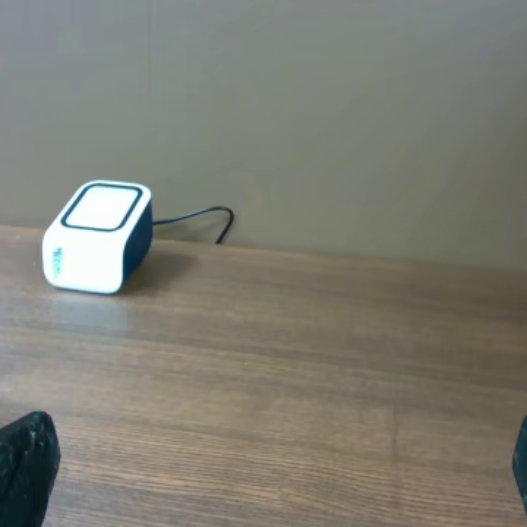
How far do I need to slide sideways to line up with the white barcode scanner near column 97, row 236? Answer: left: 7.9 inches
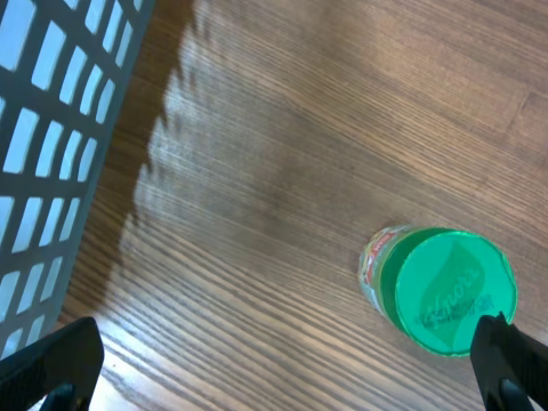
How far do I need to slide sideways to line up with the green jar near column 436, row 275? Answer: right: 3.0 inches
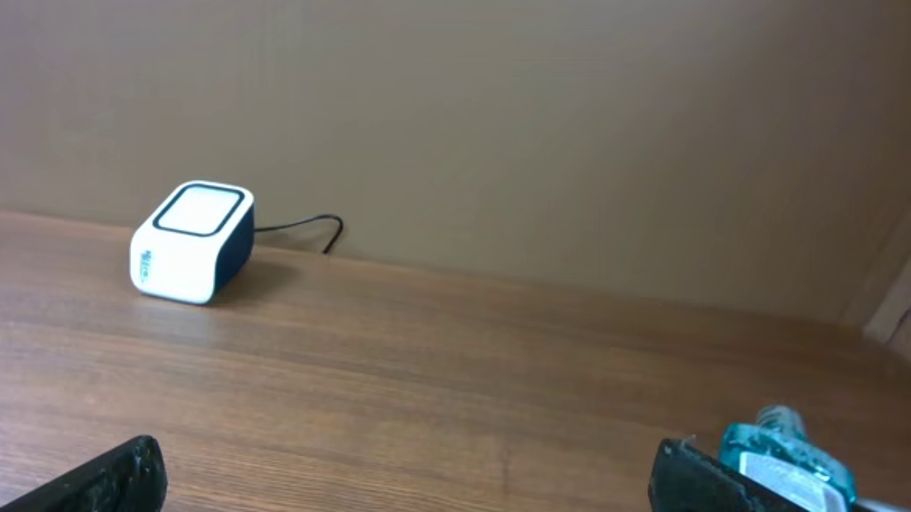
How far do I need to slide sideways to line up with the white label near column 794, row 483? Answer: right: 9.6 inches
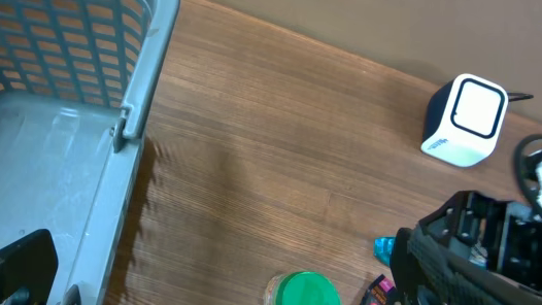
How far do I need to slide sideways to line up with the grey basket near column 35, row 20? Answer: left: 7.5 inches
